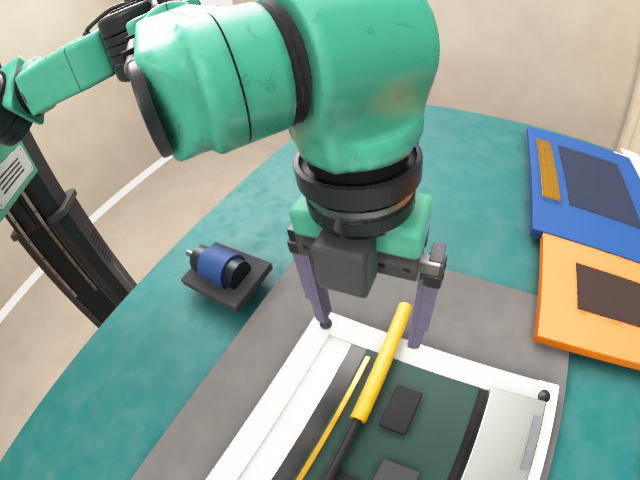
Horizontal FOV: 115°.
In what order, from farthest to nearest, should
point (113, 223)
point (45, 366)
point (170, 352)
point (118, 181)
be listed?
point (118, 181) → point (113, 223) → point (45, 366) → point (170, 352)

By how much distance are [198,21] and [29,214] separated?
28.51 inches

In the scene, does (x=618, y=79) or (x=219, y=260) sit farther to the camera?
(x=618, y=79)

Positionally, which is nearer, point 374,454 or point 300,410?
point 374,454

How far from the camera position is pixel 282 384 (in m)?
0.337

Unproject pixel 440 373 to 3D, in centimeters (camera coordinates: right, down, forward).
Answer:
(13.4, 14.9, 31.9)

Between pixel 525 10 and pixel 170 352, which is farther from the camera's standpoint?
pixel 525 10

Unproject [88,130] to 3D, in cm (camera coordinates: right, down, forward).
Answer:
(-182.6, -86.4, 196.0)

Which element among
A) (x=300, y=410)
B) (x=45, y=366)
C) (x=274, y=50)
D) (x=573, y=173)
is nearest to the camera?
(x=274, y=50)

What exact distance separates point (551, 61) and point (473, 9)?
0.471m

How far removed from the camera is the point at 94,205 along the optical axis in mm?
2198

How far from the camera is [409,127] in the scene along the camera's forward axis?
0.454ft

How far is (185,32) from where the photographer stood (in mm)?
82

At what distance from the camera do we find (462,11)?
1.206 meters

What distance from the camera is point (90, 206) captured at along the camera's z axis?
7.105ft

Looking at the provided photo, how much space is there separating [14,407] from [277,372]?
6.241ft

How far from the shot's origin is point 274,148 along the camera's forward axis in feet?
7.920

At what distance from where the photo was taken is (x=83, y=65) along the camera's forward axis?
250 mm

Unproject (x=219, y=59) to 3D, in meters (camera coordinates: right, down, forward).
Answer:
(-0.031, -0.055, 0.084)

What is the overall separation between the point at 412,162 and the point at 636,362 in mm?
432

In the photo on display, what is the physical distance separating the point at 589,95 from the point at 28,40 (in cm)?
347.5

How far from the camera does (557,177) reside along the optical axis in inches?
20.92

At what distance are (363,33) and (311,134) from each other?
47 millimetres
